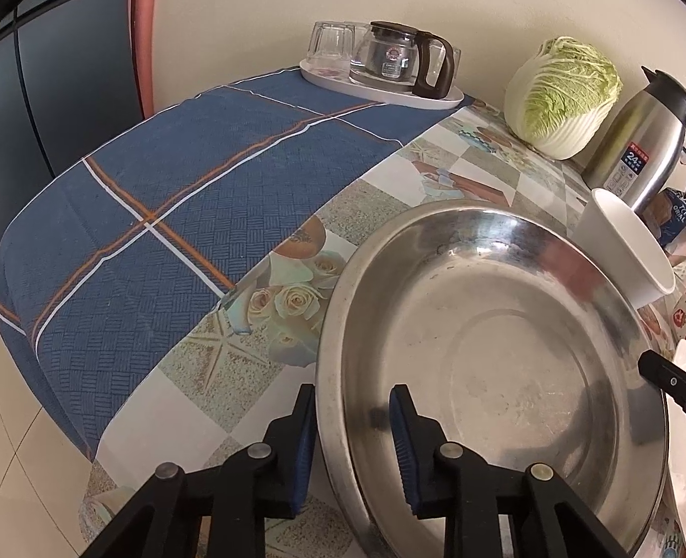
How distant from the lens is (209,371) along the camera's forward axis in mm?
123

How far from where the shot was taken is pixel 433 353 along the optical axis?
0.463ft

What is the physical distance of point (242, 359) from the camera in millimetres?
129

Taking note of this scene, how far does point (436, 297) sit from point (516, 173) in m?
0.23

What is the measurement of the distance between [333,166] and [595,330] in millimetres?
232

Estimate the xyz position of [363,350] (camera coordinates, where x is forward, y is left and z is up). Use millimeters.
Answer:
(124, -9, -29)

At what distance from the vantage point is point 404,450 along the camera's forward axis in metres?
0.08

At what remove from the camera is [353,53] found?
0.36 m

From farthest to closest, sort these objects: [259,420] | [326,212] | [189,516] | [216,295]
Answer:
[326,212] → [216,295] → [259,420] → [189,516]

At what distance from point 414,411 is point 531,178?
325 mm

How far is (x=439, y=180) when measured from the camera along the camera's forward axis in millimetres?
243

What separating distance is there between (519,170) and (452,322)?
0.857 feet

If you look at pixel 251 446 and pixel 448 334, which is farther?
pixel 448 334

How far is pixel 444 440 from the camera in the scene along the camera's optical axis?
0.08 m

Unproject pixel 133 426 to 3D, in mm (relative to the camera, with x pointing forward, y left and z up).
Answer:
(100, 94, -61)

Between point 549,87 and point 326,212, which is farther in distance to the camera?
point 549,87

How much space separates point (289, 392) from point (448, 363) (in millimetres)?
77

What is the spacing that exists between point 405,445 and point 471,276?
124 mm

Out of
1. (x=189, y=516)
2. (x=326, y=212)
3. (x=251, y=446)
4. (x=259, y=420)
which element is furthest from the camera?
(x=326, y=212)

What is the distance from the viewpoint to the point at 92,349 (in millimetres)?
117

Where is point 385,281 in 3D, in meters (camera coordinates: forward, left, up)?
(0.142, -0.020, -0.001)

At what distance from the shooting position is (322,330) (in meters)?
0.11

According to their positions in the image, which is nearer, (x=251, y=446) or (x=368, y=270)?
(x=251, y=446)
